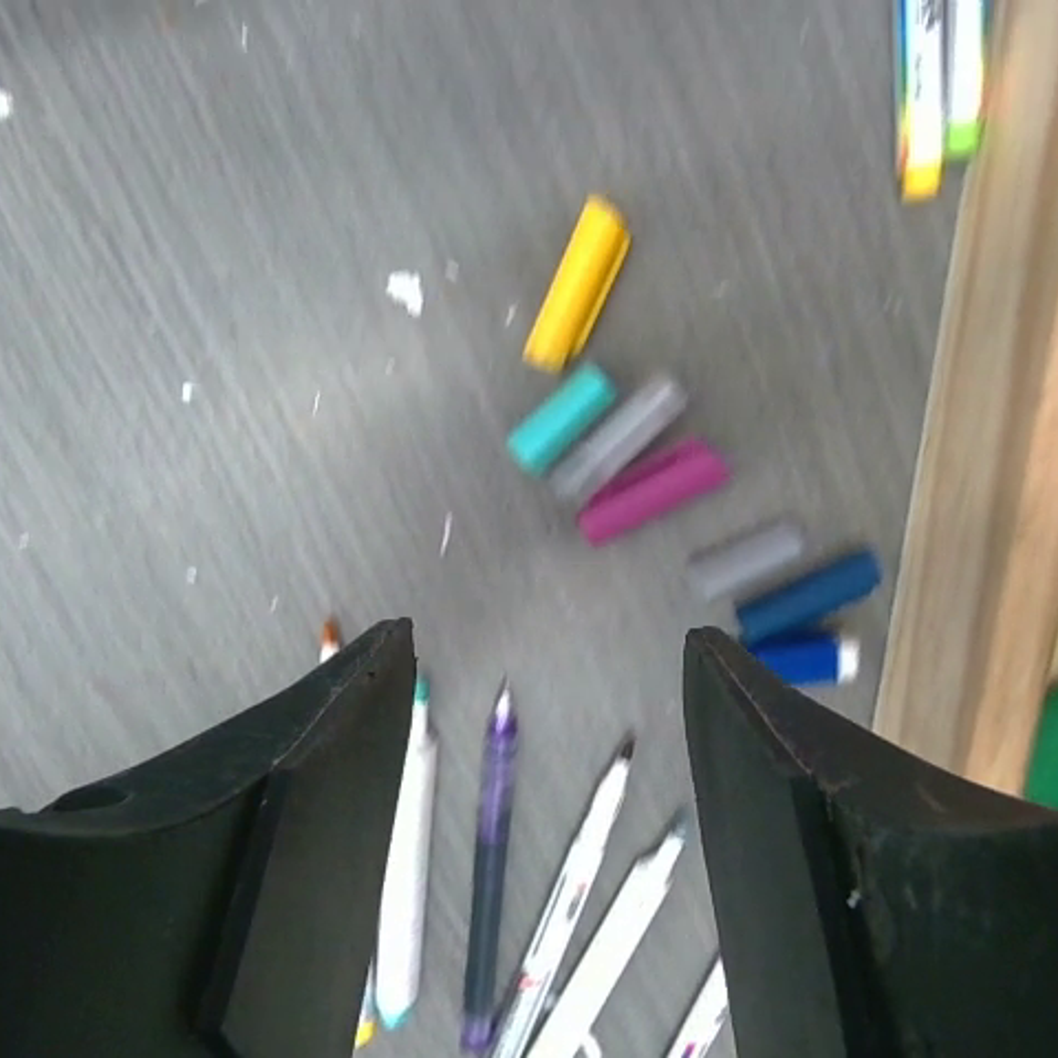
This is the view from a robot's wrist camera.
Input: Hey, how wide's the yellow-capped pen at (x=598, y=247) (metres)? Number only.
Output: 0.014
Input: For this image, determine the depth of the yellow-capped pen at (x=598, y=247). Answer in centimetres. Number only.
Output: 21.4
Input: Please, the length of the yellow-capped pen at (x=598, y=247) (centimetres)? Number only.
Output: 4.2
